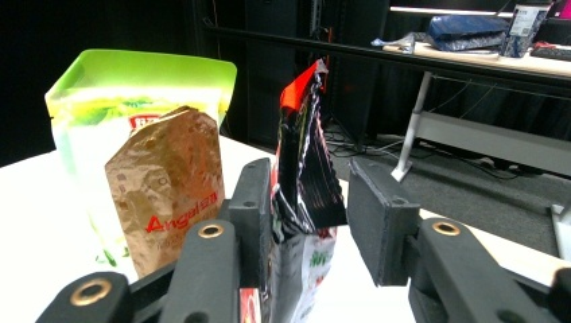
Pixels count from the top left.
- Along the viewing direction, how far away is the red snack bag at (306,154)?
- Roughly 0.090 meters.
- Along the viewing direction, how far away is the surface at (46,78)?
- Roughly 0.983 meters.
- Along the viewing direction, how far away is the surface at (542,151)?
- Roughly 1.316 meters.
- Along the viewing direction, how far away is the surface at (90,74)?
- Roughly 0.236 meters.
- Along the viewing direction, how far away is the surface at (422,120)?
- Roughly 1.529 meters.
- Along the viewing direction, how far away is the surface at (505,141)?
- Roughly 1.378 meters.
